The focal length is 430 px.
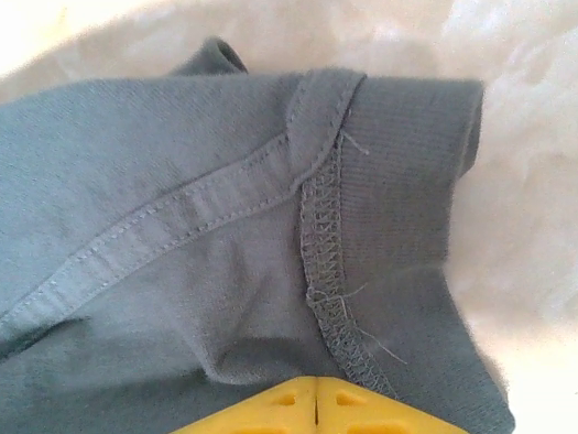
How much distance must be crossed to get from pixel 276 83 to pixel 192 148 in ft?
0.07

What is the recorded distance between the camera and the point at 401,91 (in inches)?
3.15

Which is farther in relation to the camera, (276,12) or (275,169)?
(276,12)

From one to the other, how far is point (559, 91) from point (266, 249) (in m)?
0.07

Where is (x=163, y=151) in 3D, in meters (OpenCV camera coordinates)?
(-0.027, -0.014, 0.094)

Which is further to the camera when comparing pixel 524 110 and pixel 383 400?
pixel 524 110

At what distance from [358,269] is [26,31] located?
5.02 inches

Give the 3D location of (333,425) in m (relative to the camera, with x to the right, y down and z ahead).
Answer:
(0.007, 0.034, 0.068)

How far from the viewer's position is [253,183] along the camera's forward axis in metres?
0.09

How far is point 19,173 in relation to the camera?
106 millimetres

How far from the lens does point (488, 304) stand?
0.340 ft

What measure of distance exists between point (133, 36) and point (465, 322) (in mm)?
120

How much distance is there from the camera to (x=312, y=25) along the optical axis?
11.1cm

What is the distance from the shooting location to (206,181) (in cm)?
9.2

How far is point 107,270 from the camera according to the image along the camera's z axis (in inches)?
4.10

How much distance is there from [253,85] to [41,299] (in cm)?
7.9

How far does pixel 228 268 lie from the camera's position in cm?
9.7

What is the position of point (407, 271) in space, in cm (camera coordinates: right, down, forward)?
(2.6, 1.2, 9.4)

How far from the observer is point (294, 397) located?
8.0 cm
